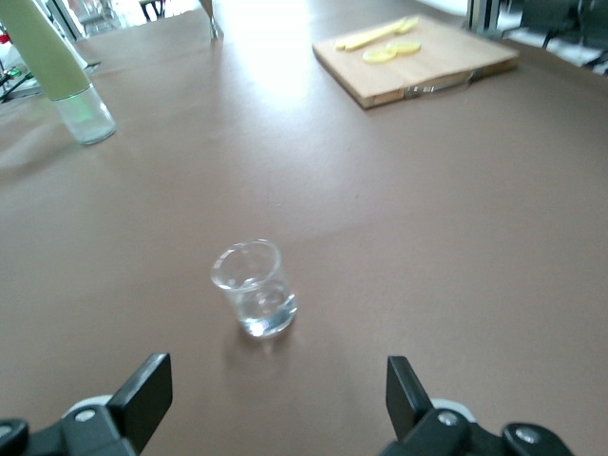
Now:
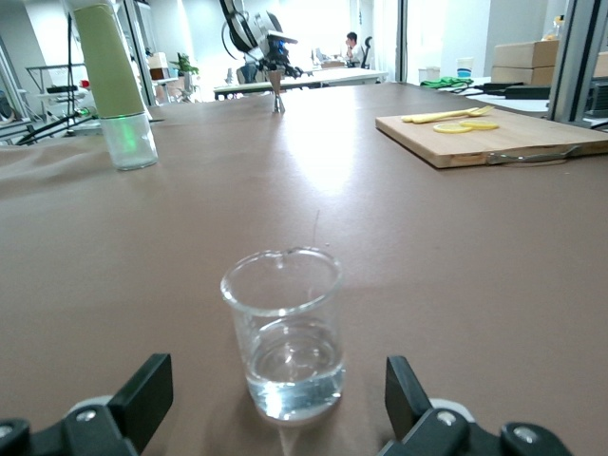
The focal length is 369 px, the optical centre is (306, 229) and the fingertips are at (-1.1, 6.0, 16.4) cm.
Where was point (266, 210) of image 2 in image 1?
[227, 176]
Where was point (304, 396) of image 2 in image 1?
[275, 319]
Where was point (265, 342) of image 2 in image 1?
[245, 296]
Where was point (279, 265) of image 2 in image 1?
[245, 250]
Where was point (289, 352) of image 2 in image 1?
[260, 297]
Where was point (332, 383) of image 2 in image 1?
[290, 306]
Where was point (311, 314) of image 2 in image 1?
[269, 280]
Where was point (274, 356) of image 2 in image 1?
[252, 303]
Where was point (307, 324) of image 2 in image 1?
[269, 280]
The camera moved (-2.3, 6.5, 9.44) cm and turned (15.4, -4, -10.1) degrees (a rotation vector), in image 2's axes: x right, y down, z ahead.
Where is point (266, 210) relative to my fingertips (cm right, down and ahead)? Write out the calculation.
Same point in image 1: (227, 176)
Lens distortion: small
Corrected for the turn = (227, 176) rotated by (-15.4, 4, 10.1) degrees = (256, 265)
Parallax in y = 265 - 210 = 55 px
Pixels from centre = 265 - 229 = 36 px
Depth = (focal length * move down - pixels from centre * move ahead) / parallax = (369 * 6.5 - 36 * 9.44) / 55 = (2398.5 - 339.84) / 55 = 2058.66 / 55 = 37.4 cm
Right of the camera = (x - centre x) * depth / focal length = (266 - 306) * 37.4 / 369 = -4.1 cm
Down from the camera = (y - centre y) * depth / focal length = (210 - 229) * 37.4 / 369 = -1.9 cm
From the fingertips = (right, down, depth) - fingertips = (-4.1, -1.9, 37.4) - (-1.1, 6.0, 16.4) = (-3.0, -7.9, 21.0) cm
Would closing now pinch that exact spot? no
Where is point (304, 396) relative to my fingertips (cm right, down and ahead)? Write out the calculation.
Same point in image 1: (275, 319)
Lens distortion: small
Corrected for the turn = (275, 319) rotated by (-15.4, 4, 10.1) degrees = (273, 428)
Parallax in y = 428 - 396 = 32 px
Pixels from centre = 428 - 229 = 199 px
Depth = (focal length * move down - pixels from centre * move ahead) / parallax = (369 * 6.5 - 199 * 9.44) / 32 = (2398.5 - 1878.56) / 32 = 519.94 / 32 = 16.2 cm
Right of the camera = (x - centre x) * depth / focal length = (304 - 306) * 16.2 / 369 = -0.1 cm
Down from the camera = (y - centre y) * depth / focal length = (396 - 229) * 16.2 / 369 = 7.3 cm
From the fingertips = (right, down, depth) - fingertips = (-0.1, 7.3, 16.2) - (-1.1, 6.0, 16.4) = (1.0, 1.3, -0.2) cm
Would closing now pinch that exact spot? maybe
